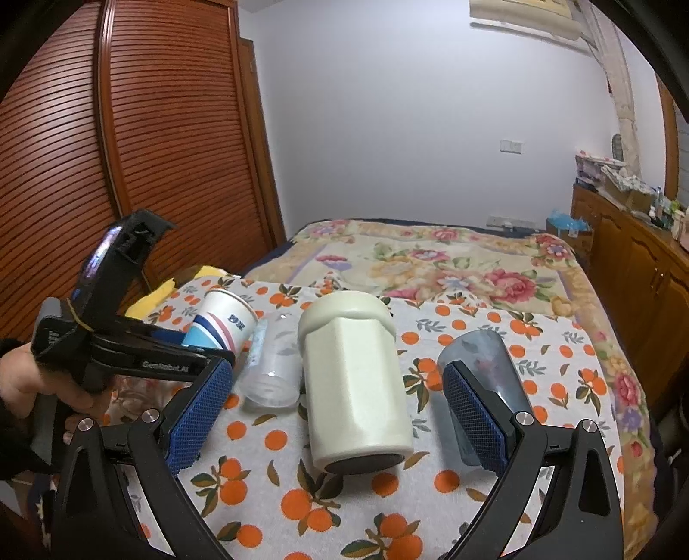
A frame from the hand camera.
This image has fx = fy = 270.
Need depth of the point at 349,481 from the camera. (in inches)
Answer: 6.4
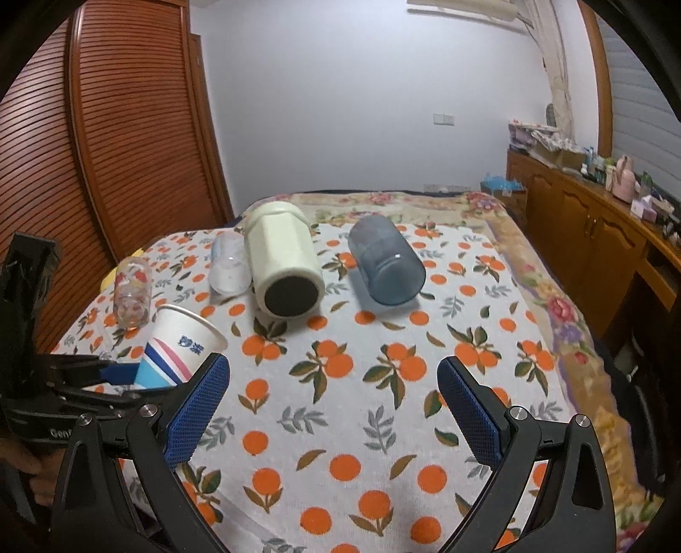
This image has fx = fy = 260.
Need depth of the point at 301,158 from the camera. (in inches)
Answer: 79.5
